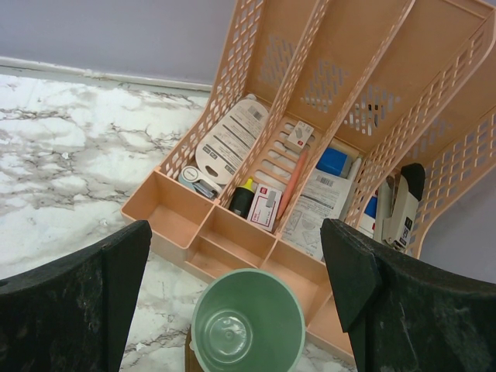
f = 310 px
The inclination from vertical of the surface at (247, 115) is 72°.
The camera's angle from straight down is 31°.
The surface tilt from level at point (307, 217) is 7°.
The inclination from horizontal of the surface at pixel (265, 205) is 1°.
